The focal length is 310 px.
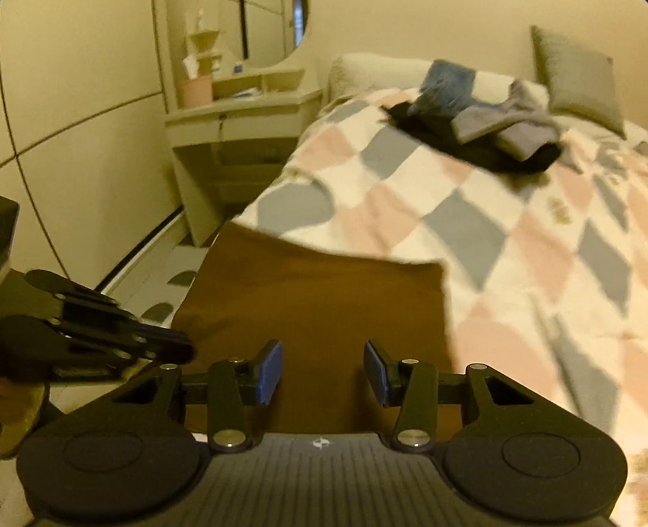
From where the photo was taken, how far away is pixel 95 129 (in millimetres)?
873

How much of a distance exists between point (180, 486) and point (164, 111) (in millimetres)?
1497

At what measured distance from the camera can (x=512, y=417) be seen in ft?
0.18

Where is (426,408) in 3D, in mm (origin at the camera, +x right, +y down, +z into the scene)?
(25, 35, 67)

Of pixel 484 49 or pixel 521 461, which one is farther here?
pixel 484 49

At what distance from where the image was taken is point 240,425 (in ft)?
0.20

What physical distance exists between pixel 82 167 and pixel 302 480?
1.28 m

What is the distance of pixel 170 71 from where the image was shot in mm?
984

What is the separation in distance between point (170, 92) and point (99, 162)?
1.349 ft

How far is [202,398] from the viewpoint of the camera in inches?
3.30

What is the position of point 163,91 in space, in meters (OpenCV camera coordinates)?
(-0.712, -0.774, 1.096)

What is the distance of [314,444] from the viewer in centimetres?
5.4

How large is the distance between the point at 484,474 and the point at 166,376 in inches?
3.41

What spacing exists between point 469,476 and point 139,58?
1.53 meters

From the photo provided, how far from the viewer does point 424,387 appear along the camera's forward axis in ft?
0.26

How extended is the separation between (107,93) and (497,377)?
4.635 feet

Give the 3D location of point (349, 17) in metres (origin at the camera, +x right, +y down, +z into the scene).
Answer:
(0.098, -0.985, 0.949)

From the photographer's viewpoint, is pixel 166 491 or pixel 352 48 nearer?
pixel 166 491

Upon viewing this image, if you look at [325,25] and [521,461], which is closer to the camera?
[521,461]

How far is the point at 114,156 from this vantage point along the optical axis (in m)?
0.98

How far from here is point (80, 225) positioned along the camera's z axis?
35.38 inches
